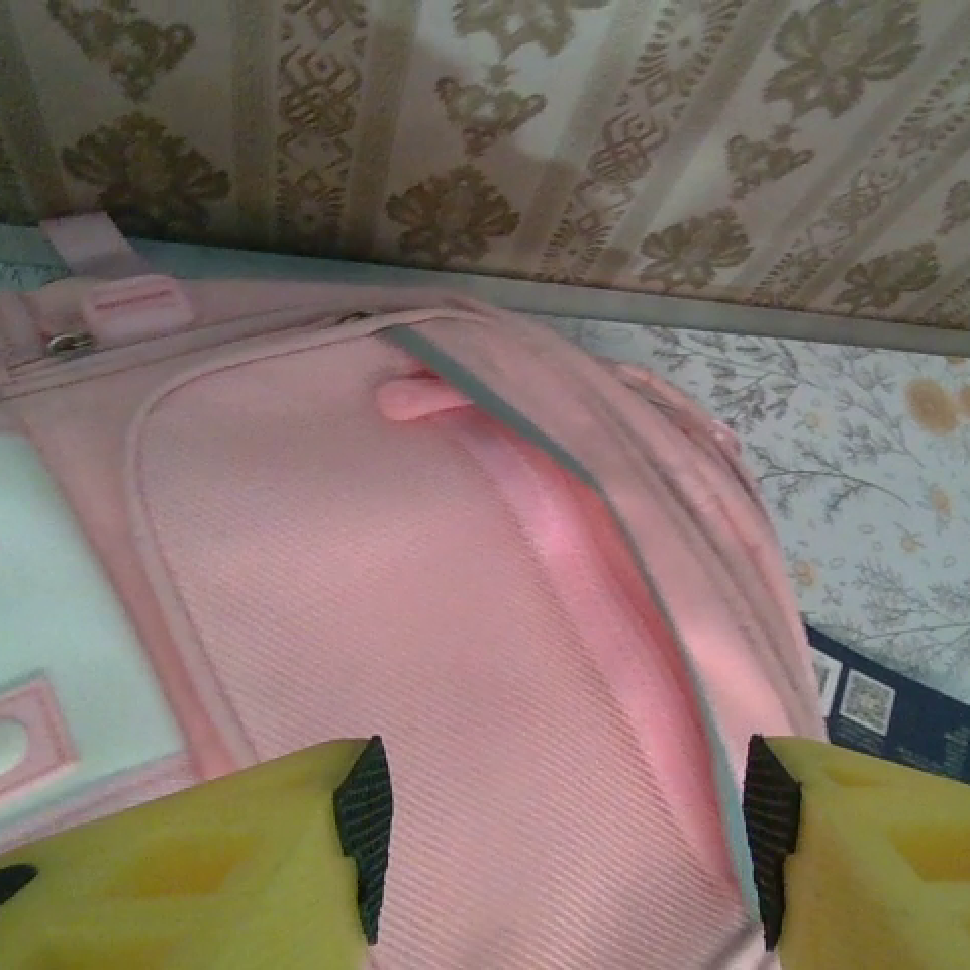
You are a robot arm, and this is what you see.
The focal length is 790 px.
From the fingertips, the distance to the bag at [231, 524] comes to 6 inches.
